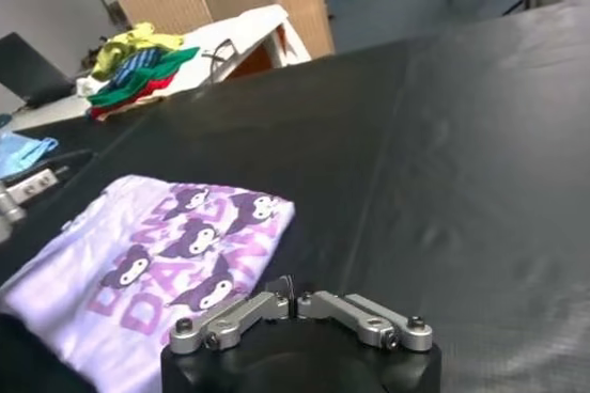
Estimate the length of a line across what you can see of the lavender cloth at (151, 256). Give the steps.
True size ≈ 19.5 cm
Edges: (61, 358), (216, 185)
Apparent size = √((216 − 61)² + (358 − 185)²) = 232 px
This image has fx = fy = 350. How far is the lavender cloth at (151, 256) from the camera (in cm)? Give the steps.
Distance from the camera = focal length × true size / apparent size = 350 × 19.5 / 232 = 29.4 cm
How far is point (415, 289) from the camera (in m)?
0.225
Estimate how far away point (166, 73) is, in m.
0.855
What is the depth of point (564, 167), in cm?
25.0
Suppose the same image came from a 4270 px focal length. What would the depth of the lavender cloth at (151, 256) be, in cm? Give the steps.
Distance from the camera = focal length × true size / apparent size = 4270 × 19.5 / 232 = 358.9 cm
